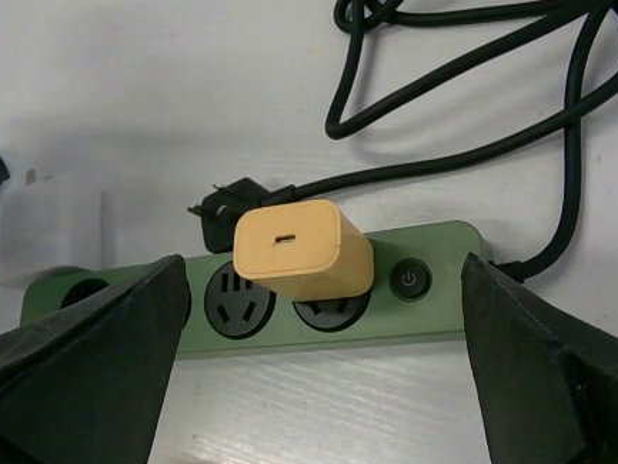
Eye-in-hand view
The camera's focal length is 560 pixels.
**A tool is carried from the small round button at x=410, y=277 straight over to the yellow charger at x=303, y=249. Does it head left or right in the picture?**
left

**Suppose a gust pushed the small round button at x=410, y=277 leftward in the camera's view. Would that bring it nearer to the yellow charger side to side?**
yes

